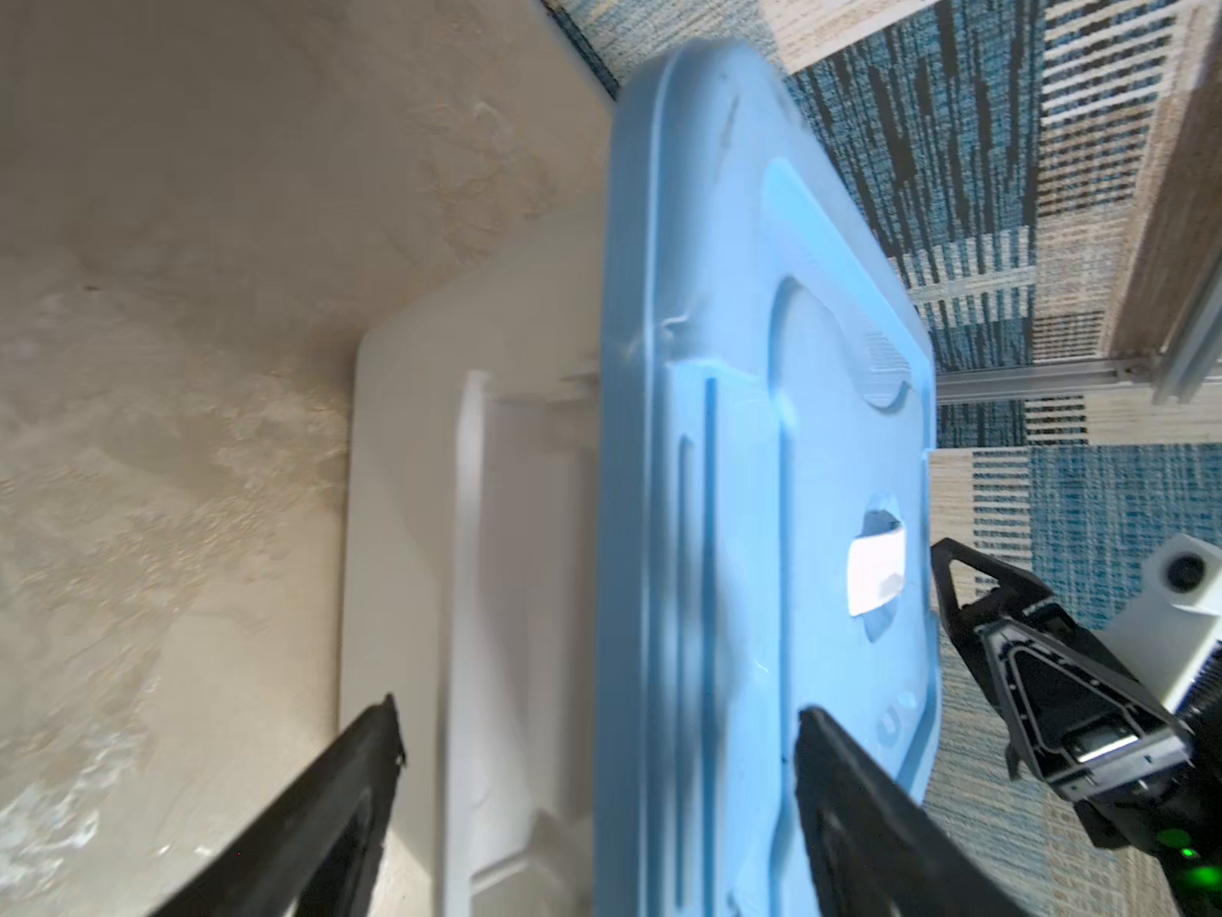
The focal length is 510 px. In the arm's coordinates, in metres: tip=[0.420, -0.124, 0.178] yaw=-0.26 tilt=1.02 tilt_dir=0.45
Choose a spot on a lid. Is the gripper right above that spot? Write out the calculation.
Lid: pixel (725, 397)
Where the gripper would land: (258, 624)
Offset right in the picture: about 0.020 m
Offset up in the picture: about 0.060 m
Picture right, in the arm's axes = (cos(yaw), sin(yaw)) = (cos(-0.26), sin(-0.26)) = (0.966, -0.257)
Picture up, in the arm's axes = (-sin(yaw), cos(yaw)) = (0.257, 0.966)
Move = offset right * picture right + offset up * picture up = 0.020 * (0.966, -0.257) + 0.060 * (0.257, 0.966) = (0.035, 0.053) m
New position = tip + move = (0.420, -0.124) + (0.035, 0.053) = (0.455, -0.071) m
Distance to move = sqrt(0.035^2 + 0.053^2) = 0.064 m
Lined up (within 0.02 m)? 0.064 >= 0.02, so no
